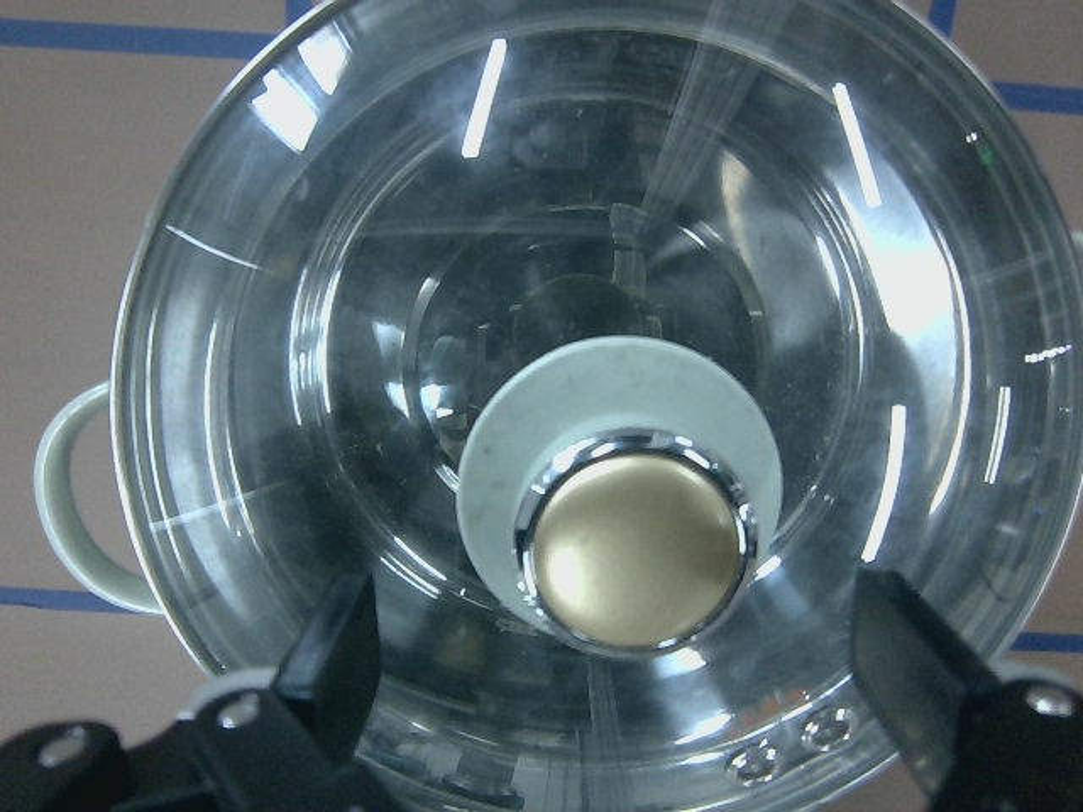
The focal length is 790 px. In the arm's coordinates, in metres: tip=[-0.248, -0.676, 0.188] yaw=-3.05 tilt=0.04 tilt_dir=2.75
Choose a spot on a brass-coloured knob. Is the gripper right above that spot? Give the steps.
Brass-coloured knob: pixel (635, 550)
Going straight down, the gripper lands at: (612, 595)
Offset right in the image: about 0.002 m
Offset up in the image: about 0.016 m
Image right, in the arm's axes = (cos(yaw), sin(yaw)) = (cos(-3.05), sin(-3.05)) = (-0.996, -0.091)
Image up, in the arm's axes = (-sin(yaw), cos(yaw)) = (0.091, -0.996)
Move = offset right * image right + offset up * image up = 0.002 * (-0.996, -0.091) + 0.016 * (0.091, -0.996) = (-0.001, -0.016) m
New position = tip + move = (-0.248, -0.676) + (-0.001, -0.016) = (-0.249, -0.692) m
Length of the move = sqrt((-0.001)^2 + (-0.016)^2) = 0.016 m
Lined up (within 0.02 m)? 0.016 < 0.02, so yes
